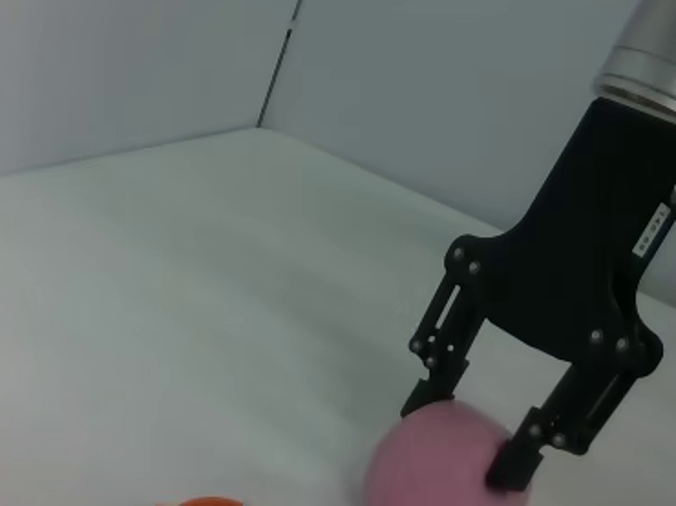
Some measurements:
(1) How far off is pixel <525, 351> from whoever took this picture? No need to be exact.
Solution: Maybe 64 centimetres.
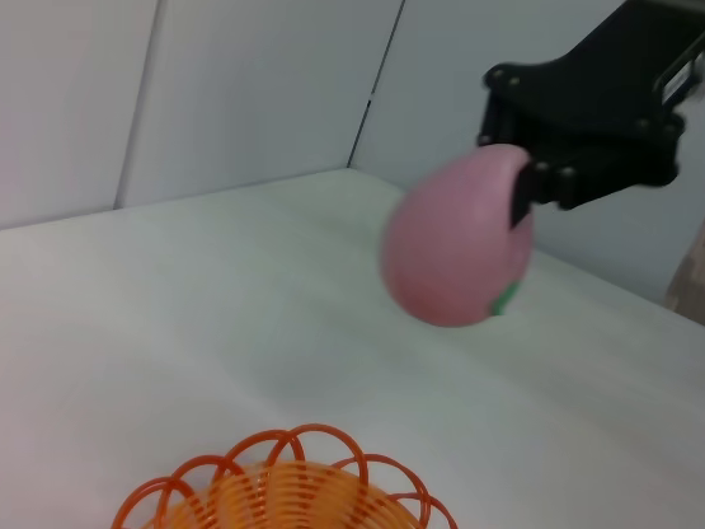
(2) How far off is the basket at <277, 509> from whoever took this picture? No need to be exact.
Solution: Maybe 32 centimetres.
